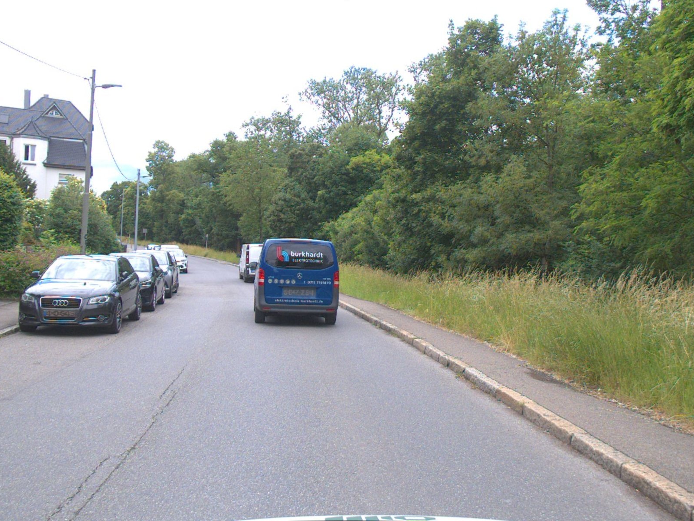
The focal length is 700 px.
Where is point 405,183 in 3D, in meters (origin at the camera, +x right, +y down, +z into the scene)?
(2.42, -3.05, 29.07)

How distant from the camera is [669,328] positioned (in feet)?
28.5

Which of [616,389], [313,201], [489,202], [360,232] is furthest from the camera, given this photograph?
[313,201]

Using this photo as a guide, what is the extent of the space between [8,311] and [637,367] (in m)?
13.7

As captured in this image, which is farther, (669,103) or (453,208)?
(453,208)

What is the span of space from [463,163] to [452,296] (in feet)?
41.9

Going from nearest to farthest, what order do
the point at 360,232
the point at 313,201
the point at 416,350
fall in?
the point at 416,350, the point at 360,232, the point at 313,201

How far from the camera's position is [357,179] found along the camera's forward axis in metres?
57.9

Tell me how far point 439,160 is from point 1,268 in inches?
619

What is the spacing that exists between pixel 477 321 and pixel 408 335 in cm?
173

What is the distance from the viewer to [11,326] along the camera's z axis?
13315mm

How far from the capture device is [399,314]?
1929 centimetres

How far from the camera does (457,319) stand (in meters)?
15.0

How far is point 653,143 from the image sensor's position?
1412 cm

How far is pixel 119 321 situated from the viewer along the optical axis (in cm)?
1337

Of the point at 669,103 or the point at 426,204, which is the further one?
the point at 426,204

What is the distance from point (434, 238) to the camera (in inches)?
1054

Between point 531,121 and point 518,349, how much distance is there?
19.3 metres

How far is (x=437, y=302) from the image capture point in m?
16.8

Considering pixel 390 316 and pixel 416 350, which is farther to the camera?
pixel 390 316

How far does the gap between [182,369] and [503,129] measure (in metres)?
21.0

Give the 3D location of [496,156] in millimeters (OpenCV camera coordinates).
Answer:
(5275, -3468, 24662)

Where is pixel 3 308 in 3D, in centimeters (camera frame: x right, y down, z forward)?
(-807, 108, 1642)
